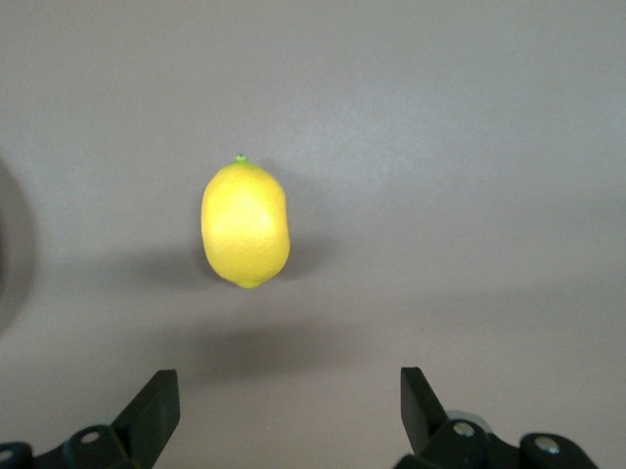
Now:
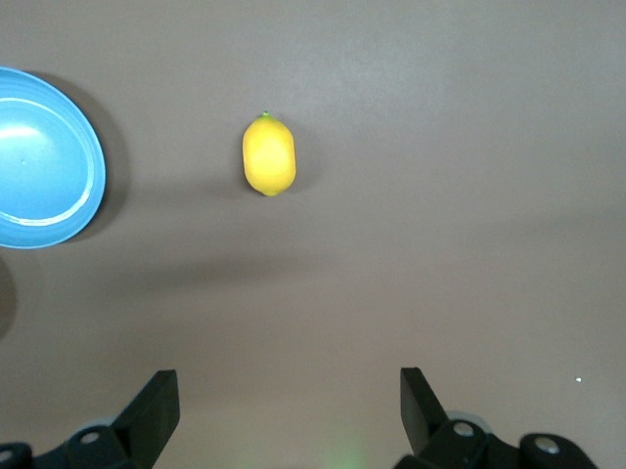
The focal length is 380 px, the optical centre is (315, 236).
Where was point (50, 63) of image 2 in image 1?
out of view
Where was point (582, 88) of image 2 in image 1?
out of view
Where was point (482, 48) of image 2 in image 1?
[568, 56]
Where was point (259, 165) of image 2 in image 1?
[226, 238]
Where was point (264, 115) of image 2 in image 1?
[237, 160]
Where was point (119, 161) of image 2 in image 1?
[20, 236]
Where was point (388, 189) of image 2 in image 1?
[437, 269]
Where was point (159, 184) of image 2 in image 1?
[81, 269]
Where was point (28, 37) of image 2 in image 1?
out of view
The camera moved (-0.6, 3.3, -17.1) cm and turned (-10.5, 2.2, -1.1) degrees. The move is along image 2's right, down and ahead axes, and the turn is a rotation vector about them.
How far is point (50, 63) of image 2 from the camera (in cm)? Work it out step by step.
Match in image 1: out of view, so can't triangulate
Depth by eye ≈ 41.3 cm
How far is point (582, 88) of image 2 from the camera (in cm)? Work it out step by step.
Match in image 1: out of view, so can't triangulate
Depth by eye ≈ 46.7 cm
